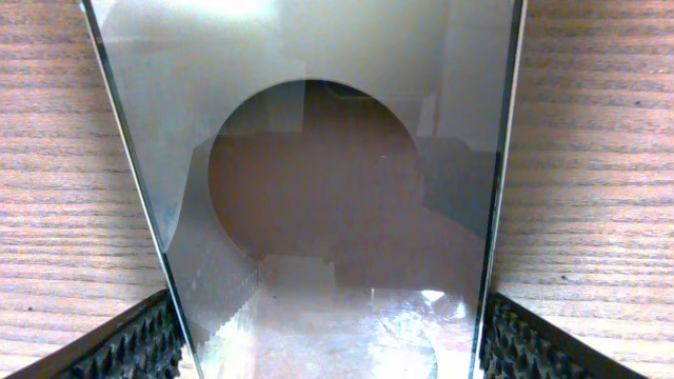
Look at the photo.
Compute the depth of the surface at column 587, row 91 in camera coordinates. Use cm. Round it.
~7 cm.
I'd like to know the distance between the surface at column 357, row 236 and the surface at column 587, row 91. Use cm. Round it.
~6 cm.
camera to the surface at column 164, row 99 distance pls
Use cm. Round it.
~7 cm.
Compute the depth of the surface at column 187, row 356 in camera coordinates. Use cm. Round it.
~10 cm.
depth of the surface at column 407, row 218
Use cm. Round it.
~8 cm.
